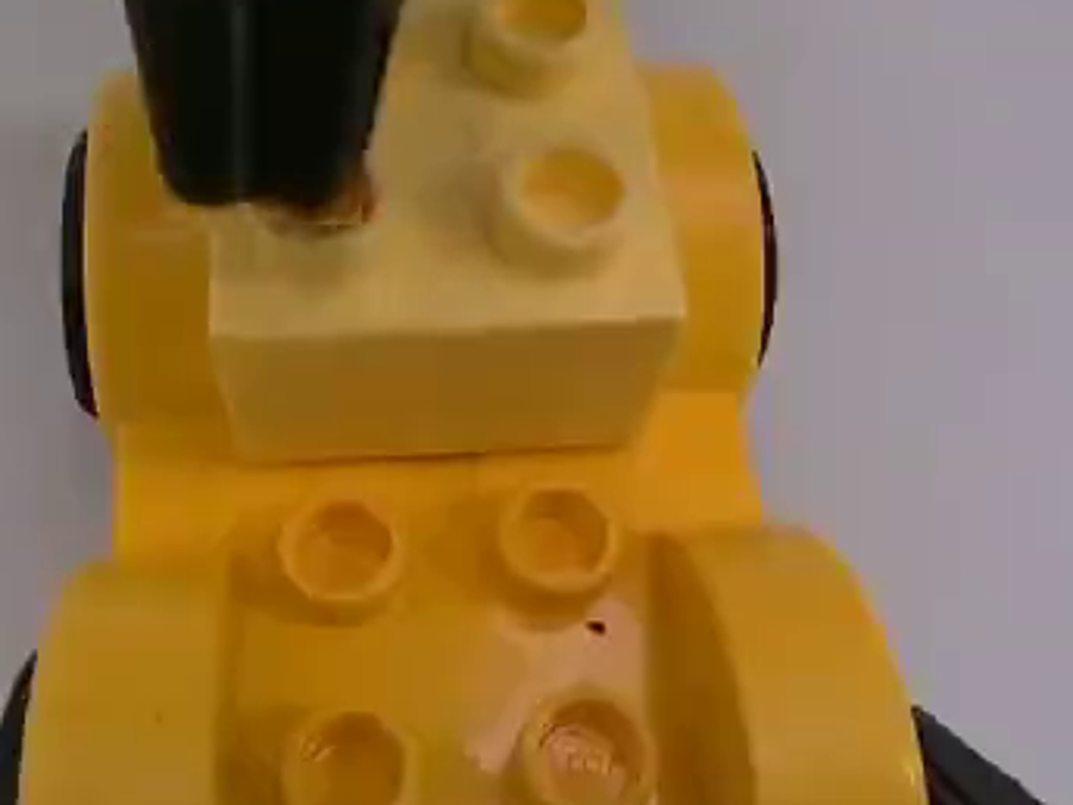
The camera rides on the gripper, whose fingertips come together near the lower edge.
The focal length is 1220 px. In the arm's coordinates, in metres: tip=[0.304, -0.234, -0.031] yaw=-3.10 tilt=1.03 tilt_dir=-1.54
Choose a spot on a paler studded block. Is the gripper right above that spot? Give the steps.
Paler studded block: at (444, 382)
Spot straight below the gripper: (469, 778)
Error right in the image ≈ -0.002 m
Error up in the image ≈ 0.019 m
Image right, in the arm's axes = (cos(yaw), sin(yaw)) = (cos(-3.10), sin(-3.10)) = (-0.999, -0.042)
Image up, in the arm's axes = (-sin(yaw), cos(yaw)) = (0.042, -0.999)
Move = error right × image right + error up × image up = -0.002 × (-0.999, -0.042) + 0.019 × (0.042, -0.999) = (0.003, -0.019) m
New position = tip + move = (0.304, -0.234) + (0.003, -0.019) = (0.307, -0.253) m
Length of the move = √(0.003² + (-0.019)²) = 0.019 m
Lined up (within 0.02 m)? 0.019 < 0.02, so yes
